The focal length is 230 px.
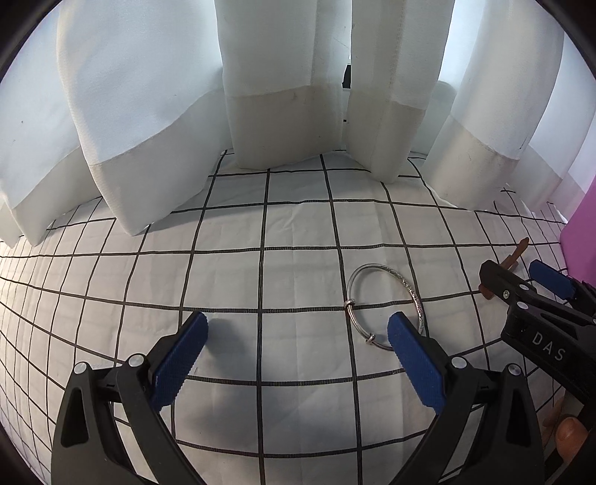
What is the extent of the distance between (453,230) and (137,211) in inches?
9.51

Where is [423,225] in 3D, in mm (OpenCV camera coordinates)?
(93, -18, 152)

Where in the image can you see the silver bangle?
[386, 303]

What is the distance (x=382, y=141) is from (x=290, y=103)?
0.241 ft

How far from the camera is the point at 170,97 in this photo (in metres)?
0.10

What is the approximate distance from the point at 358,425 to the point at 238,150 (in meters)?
0.20

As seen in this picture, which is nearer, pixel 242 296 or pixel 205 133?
pixel 242 296

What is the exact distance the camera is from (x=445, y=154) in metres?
0.14

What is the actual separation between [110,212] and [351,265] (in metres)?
0.22

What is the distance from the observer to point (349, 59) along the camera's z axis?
12.7 centimetres

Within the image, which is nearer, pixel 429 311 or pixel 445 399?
pixel 445 399

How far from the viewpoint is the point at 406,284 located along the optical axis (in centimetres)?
12.4

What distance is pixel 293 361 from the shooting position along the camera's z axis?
10.3cm

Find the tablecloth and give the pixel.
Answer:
(298, 231)

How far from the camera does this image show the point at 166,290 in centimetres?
12.1

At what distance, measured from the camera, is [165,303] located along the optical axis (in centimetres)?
11.7

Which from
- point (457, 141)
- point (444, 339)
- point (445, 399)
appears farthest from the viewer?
point (457, 141)

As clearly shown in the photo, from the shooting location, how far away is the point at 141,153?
0.347ft

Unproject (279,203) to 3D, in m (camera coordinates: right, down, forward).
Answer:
(-0.014, -0.033, 0.160)
